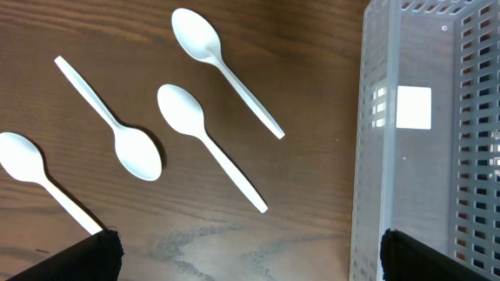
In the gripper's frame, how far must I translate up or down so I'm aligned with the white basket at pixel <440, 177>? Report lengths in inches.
Down by 3.5 inches

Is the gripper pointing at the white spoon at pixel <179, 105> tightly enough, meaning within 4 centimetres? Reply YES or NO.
NO

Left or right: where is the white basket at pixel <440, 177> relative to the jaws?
Right

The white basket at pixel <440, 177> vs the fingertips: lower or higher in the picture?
Higher

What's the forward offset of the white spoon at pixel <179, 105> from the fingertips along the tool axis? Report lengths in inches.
8.3 inches

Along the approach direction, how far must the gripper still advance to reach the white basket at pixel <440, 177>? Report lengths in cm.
18.3 centimetres

